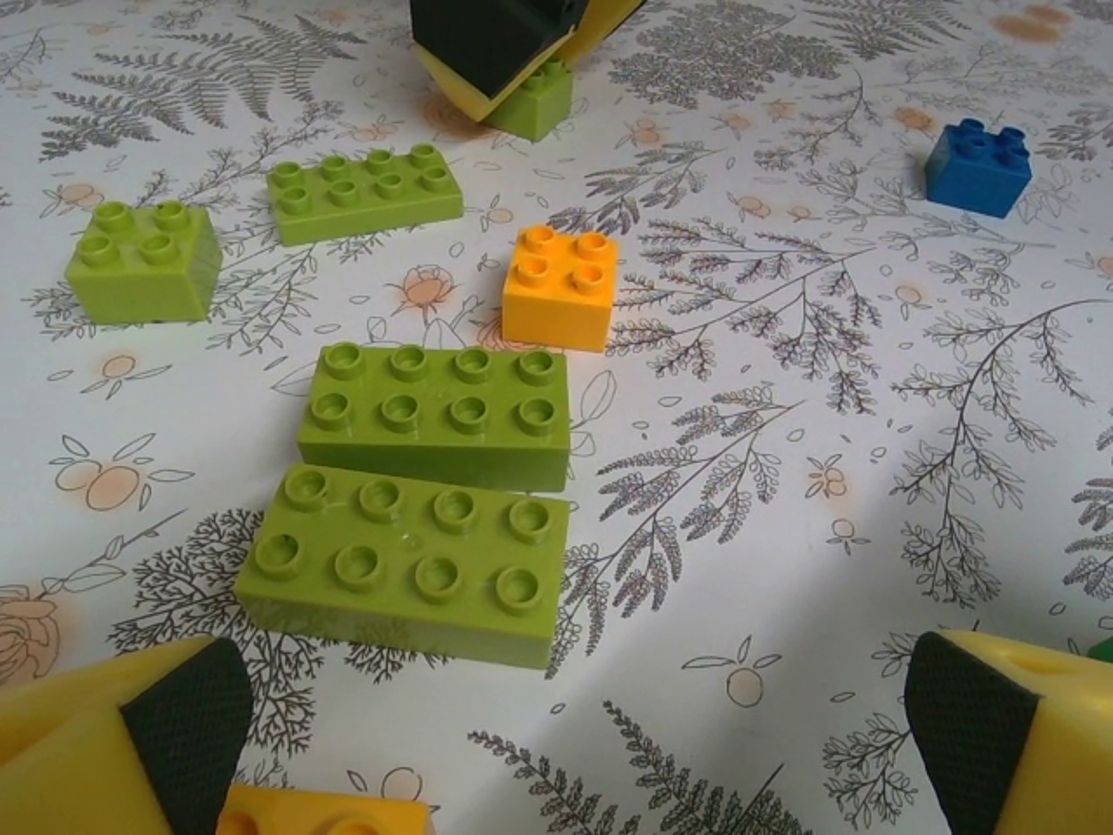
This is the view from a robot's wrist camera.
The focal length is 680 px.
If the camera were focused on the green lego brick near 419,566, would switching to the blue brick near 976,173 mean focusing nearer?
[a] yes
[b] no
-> b
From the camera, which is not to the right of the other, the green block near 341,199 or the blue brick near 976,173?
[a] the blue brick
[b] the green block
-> b
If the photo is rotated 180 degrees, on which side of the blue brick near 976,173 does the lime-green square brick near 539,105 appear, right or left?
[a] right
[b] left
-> a
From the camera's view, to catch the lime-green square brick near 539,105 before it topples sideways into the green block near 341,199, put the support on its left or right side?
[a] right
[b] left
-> b
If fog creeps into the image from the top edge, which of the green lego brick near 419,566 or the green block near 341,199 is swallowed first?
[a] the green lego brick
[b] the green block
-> b
